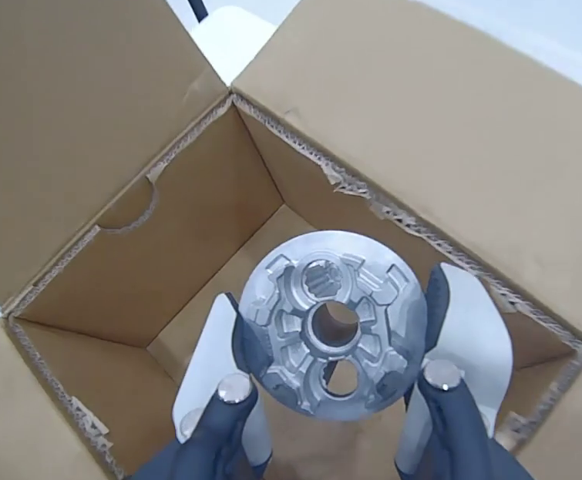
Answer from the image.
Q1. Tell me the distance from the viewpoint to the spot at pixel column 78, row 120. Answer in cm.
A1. 25.0 cm

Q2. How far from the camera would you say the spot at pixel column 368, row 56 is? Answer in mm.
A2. 264 mm

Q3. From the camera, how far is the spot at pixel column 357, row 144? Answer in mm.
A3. 247 mm

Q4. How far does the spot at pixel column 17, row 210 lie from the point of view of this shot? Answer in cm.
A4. 25.2 cm

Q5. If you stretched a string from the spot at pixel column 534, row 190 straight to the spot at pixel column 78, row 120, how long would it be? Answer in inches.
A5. 10.9 in

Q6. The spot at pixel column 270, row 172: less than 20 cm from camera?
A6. no

